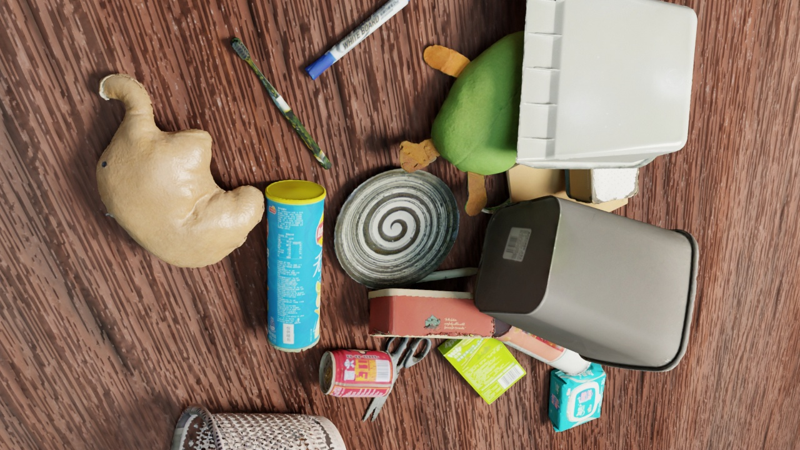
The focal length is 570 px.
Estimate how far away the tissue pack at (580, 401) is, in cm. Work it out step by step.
Edge pixels: (557, 369), (557, 432)
Real span across the line of sight ≈ 11.3 cm
Span in pixels = 432 − 369 = 63 px
Distance from the camera = focal length × real span / span in pixels = 570 × 11.3 / 63 = 102.2 cm
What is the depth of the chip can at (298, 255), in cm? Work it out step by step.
Edge pixels: (295, 180), (295, 351)
Real span across the line of sight ≈ 21.5 cm
Span in pixels = 351 − 180 = 171 px
Distance from the camera = focal length × real span / span in pixels = 570 × 21.5 / 171 = 71.7 cm
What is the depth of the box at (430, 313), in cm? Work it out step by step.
Edge pixels: (369, 315), (494, 319)
Real span across the line of sight ≈ 17.5 cm
Span in pixels = √((494 − 369)² + (319 − 315)²) = 125 px
Distance from the camera = focal length × real span / span in pixels = 570 × 17.5 / 125 = 79.8 cm
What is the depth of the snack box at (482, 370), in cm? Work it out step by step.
Edge pixels: (446, 339), (499, 396)
Real span across the line of sight ≈ 12.7 cm
Span in pixels = √((499 − 446)² + (396 − 339)²) = 78 px
Distance from the camera = focal length × real span / span in pixels = 570 × 12.7 / 78 = 92.8 cm
